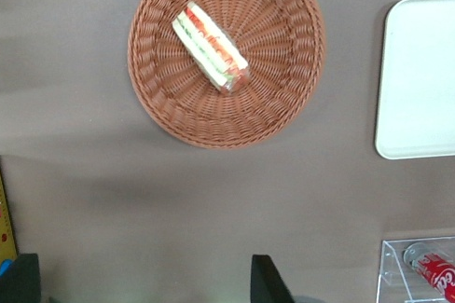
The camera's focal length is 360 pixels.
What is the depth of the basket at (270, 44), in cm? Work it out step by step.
Physical size ≈ 29.0 cm
Opposite edges: (139, 4), (312, 90)
Size in pixels = √((312 − 139)² + (90 − 4)²) = 193 px
Distance from the camera = focal length × physical size ÷ size in pixels = 360 × 29.0 ÷ 193 = 54.1 cm
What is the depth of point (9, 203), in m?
0.660
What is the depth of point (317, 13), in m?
0.521
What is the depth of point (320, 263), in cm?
70.0
